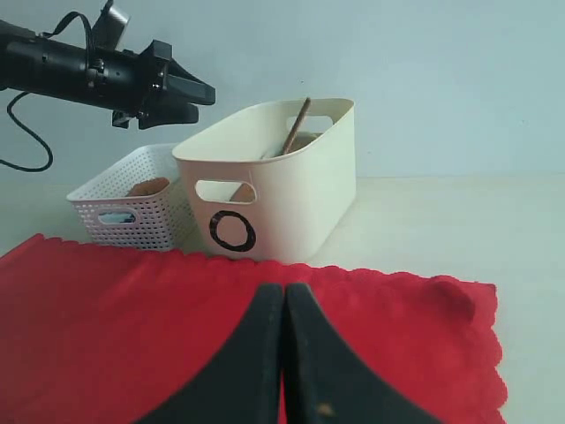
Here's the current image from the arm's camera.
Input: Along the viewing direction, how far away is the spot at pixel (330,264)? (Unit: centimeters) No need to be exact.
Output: Around 50 cm
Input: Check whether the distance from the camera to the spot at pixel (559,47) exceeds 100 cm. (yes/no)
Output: No
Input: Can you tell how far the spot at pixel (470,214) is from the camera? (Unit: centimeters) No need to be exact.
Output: Around 55 cm
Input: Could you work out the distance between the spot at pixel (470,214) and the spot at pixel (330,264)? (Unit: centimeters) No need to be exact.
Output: Around 20 cm
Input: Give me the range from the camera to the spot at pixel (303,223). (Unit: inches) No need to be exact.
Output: Around 18 in
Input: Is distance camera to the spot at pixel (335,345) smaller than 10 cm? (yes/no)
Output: Yes
